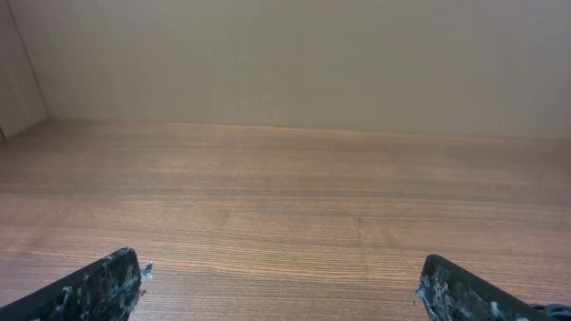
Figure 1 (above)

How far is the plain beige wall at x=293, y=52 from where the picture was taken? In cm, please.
55.3
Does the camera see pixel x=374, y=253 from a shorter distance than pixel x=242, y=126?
yes
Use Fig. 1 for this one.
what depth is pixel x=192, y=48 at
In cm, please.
56.3
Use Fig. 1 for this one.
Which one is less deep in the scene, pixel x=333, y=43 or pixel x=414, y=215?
pixel x=414, y=215
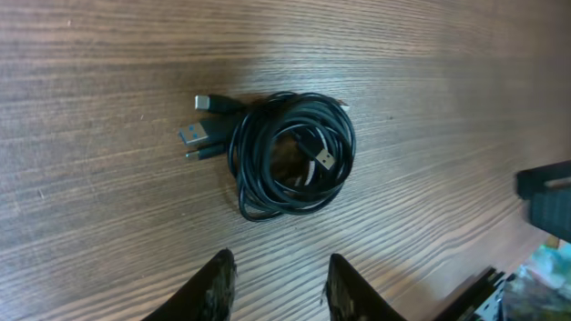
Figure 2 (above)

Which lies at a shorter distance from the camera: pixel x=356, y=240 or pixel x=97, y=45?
pixel x=97, y=45
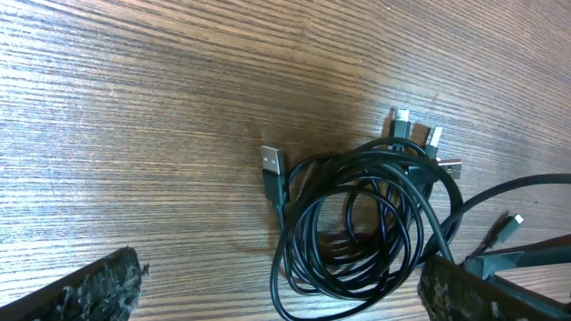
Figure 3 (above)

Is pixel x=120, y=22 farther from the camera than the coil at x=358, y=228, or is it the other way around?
coil at x=358, y=228
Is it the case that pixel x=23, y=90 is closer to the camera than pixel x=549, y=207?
yes
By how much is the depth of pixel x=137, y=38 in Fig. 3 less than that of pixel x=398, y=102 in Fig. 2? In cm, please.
16.5
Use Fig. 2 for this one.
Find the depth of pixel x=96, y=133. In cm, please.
14.9
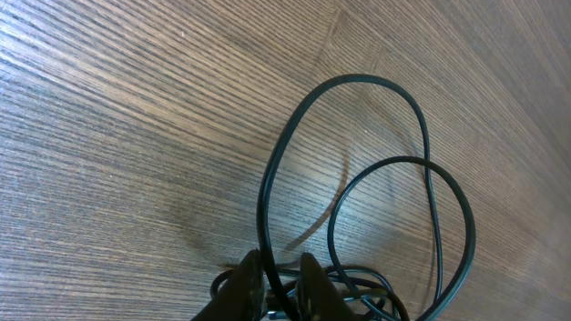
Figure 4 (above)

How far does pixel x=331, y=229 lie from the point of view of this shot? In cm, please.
17.3
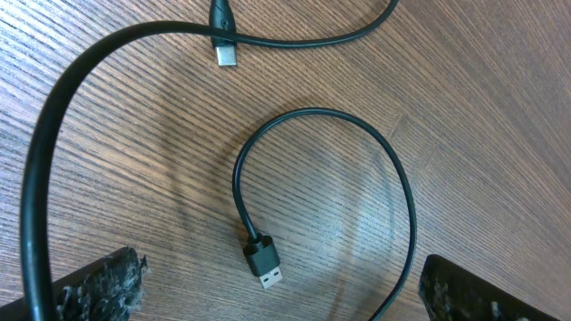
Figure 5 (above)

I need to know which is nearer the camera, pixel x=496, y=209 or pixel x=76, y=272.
pixel x=76, y=272
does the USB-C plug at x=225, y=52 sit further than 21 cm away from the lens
no
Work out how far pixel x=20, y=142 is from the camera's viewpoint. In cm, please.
10.4
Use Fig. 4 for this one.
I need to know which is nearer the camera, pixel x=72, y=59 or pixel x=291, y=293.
pixel x=72, y=59
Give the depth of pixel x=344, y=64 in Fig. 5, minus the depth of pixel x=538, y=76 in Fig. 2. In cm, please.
-33.1
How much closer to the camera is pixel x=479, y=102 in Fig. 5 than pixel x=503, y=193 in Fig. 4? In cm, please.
8.3
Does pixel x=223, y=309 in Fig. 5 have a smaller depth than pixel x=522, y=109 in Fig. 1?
yes
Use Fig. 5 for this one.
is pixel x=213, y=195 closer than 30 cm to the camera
yes
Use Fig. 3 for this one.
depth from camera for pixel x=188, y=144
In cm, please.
13.5
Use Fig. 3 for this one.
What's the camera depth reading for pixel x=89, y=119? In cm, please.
11.7
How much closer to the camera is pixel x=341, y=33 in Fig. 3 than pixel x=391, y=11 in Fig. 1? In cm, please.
35.4
